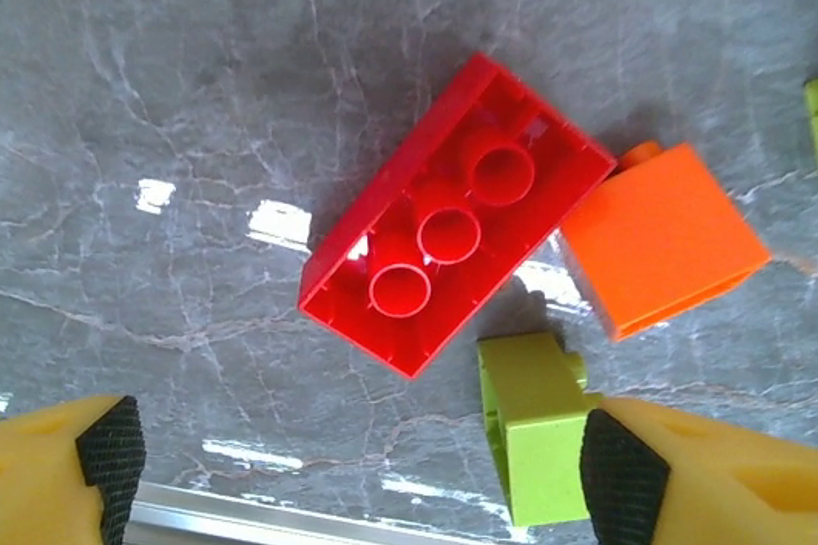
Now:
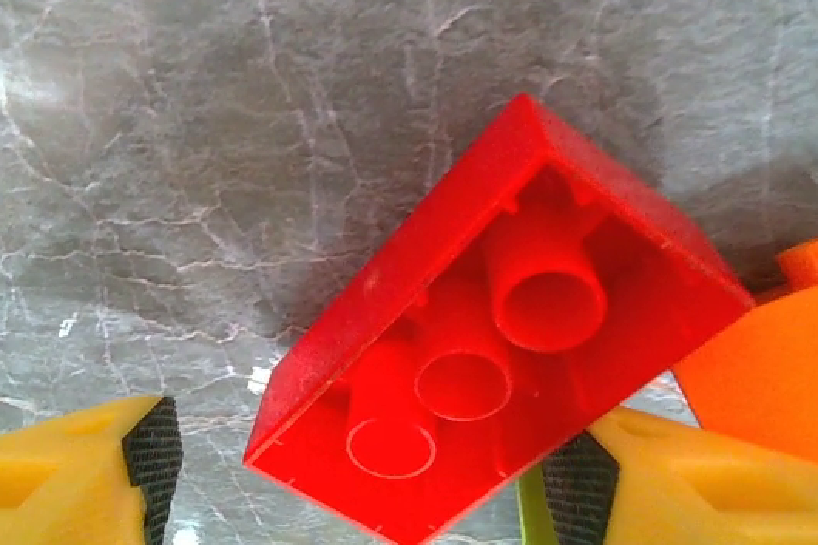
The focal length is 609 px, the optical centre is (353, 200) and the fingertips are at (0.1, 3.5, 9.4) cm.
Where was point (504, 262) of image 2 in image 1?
[472, 146]
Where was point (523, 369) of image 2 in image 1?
[485, 229]
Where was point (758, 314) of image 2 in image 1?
[613, 182]
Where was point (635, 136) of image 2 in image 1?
[545, 83]
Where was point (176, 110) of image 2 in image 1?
[247, 69]
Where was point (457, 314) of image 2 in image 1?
[443, 189]
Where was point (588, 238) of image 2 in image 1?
[522, 129]
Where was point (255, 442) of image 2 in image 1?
[307, 291]
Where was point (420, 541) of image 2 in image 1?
[418, 368]
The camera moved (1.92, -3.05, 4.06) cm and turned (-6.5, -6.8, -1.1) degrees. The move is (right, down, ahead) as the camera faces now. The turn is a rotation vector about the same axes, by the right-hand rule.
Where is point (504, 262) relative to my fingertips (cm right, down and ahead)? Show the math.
Same point in image 1: (472, 146)
Lens distortion: small
Without the rotation = (472, 146) rotated by (6.5, 6.8, 1.1) degrees = (554, 76)
Shift in y = 76 − 262 = -186 px
Pixels from centre = 76 − 200 = -124 px
Depth = (focal length × move down − pixels from centre × move ahead) ÷ shift = (609 × (-3.05) − (-124) × 4.06) ÷ (-186) = (-1857.45 − (-503.44)) ÷ (-186) = -1354.01 ÷ (-186) = 7.3 cm
Right of the camera = (x − centre x) × depth ÷ focal length = (504 − 353) × 7.3 ÷ 609 = 1.8 cm
Down from the camera = (y − centre y) × depth ÷ focal length = (262 − 200) × 7.3 ÷ 609 = 0.7 cm
From the fingertips = (right, down, depth) − fingertips = (1.8, 0.7, 7.3) − (0.1, 3.5, 9.4) = (1.7, -2.8, -2.1) cm
Would closing now pinch that exact spot? no
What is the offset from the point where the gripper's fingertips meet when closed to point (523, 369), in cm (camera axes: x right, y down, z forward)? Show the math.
Same point in image 1: (485, 229)
Lens distortion: small
Without the rotation = (485, 229) rotated by (6.5, 6.8, 1.1) degrees = (563, 163)
Shift in y = 163 − 369 = -206 px
Pixels from centre = 163 − 200 = -37 px
Depth = (focal length × move down − pixels from centre × move ahead) ÷ shift = (609 × (-3.05) − (-37) × 4.06) ÷ (-206) = (-1857.45 − (-150.22)) ÷ (-206) = -1707.23 ÷ (-206) = 8.3 cm
Right of the camera = (x − centre x) × depth ÷ focal length = (523 − 353) × 8.3 ÷ 609 = 2.3 cm
Down from the camera = (y − centre y) × depth ÷ focal length = (369 − 200) × 8.3 ÷ 609 = 2.3 cm
From the fingertips = (right, down, depth) − fingertips = (2.3, 2.3, 8.3) − (0.1, 3.5, 9.4) = (2.2, -1.2, -1.1) cm
Would closing now pinch that exact spot? maybe
